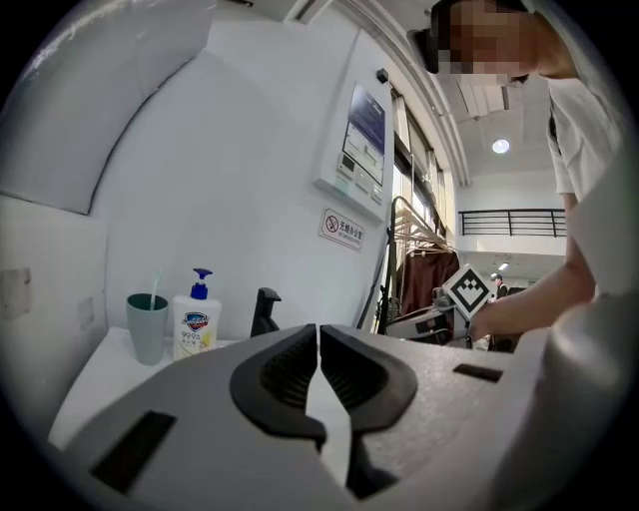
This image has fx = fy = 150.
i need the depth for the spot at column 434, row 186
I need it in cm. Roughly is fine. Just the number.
284
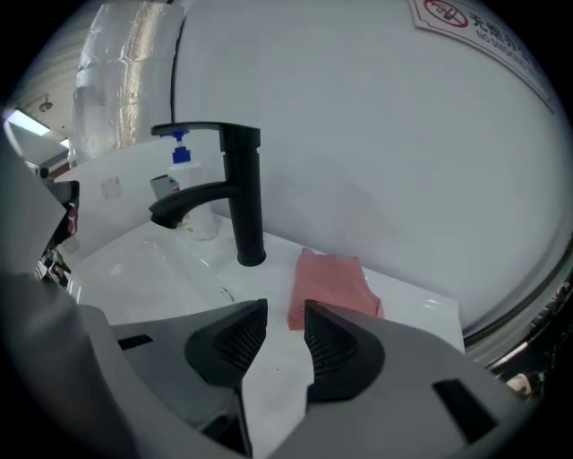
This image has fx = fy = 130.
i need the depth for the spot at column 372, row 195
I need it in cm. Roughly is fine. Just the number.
16
